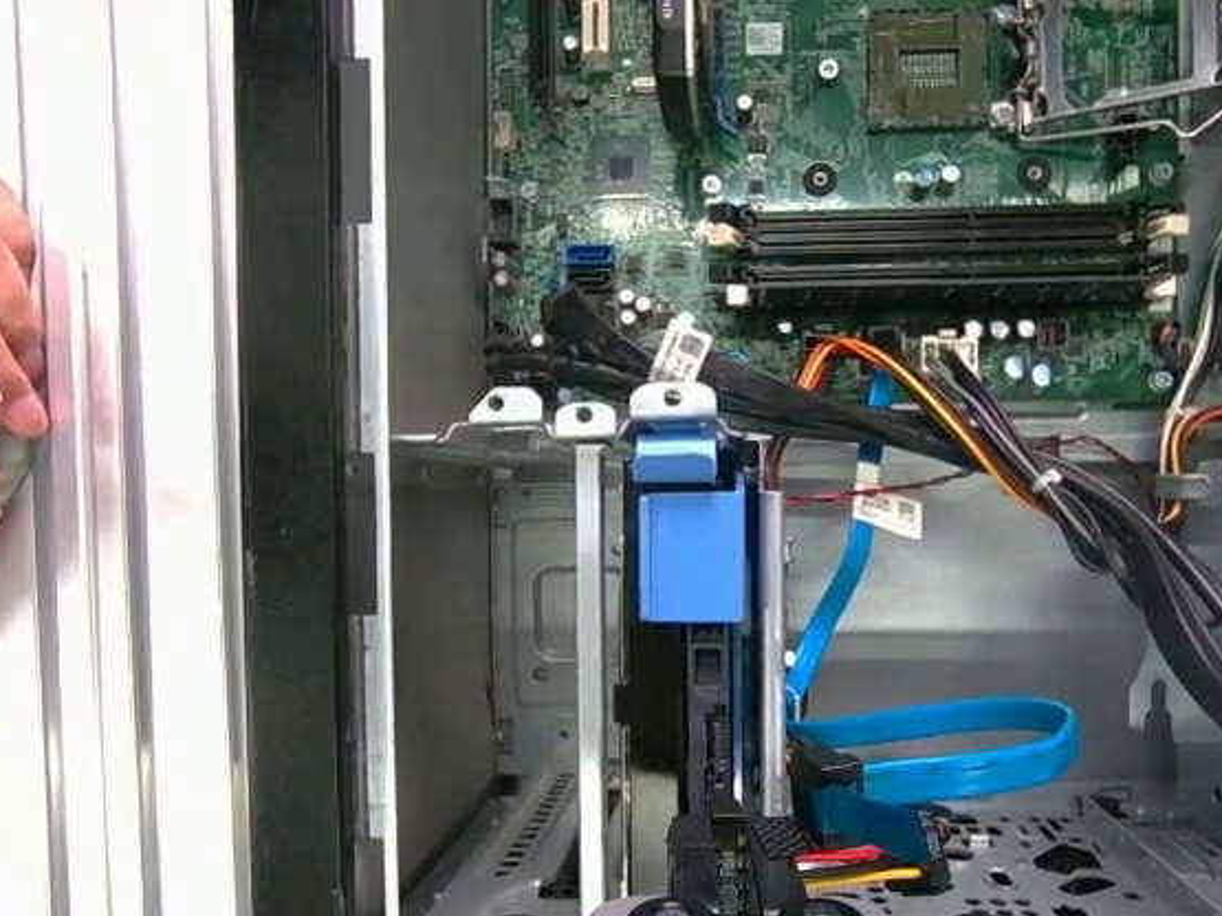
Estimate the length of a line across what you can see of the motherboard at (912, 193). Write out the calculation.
Actual size ≈ 24.3 cm
Endpoints: (492, 193), (1179, 193)
Size in pixels = 1179 - 492 = 687 px
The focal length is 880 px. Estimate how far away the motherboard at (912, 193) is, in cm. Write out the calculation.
Distance from the camera = focal length * actual size / size in pixels = 880 * 24.3 / 687 = 31.1 cm
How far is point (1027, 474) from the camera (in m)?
0.253
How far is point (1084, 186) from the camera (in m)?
0.306
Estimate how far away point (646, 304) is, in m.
0.306
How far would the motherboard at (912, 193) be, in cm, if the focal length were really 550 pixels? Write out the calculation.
Distance from the camera = focal length * actual size / size in pixels = 550 * 24.3 / 687 = 19.5 cm
